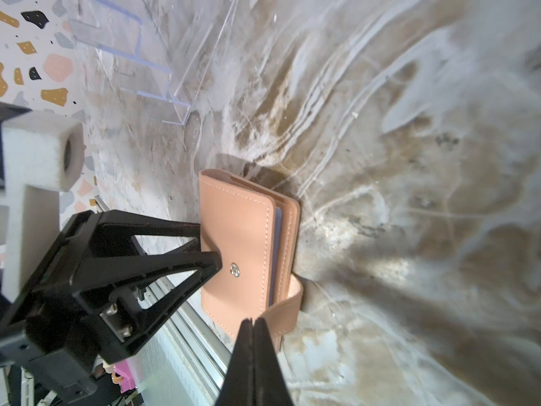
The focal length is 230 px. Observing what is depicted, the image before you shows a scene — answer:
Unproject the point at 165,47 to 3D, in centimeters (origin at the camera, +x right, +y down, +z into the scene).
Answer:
(-9.2, -12.6, 18.9)

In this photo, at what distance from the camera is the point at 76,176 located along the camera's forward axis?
0.390 feet

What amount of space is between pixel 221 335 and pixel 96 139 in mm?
496

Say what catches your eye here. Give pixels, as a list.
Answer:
- clear acrylic stand [151, 63]

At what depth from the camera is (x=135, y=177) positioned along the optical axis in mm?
318

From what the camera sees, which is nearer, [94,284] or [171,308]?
[94,284]

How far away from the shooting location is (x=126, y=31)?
24.4 centimetres

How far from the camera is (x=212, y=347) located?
23.2 centimetres

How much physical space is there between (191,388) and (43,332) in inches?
9.88

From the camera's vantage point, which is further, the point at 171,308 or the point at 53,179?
the point at 171,308

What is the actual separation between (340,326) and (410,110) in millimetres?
95

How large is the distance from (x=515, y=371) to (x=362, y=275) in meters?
0.048

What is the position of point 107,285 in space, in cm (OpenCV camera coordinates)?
(-9.0, 4.3, 11.9)

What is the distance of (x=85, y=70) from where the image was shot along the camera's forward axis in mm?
429

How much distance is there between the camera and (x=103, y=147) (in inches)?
17.07

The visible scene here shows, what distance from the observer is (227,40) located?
0.136 meters

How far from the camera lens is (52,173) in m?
0.100

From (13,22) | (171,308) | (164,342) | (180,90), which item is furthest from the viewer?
(13,22)
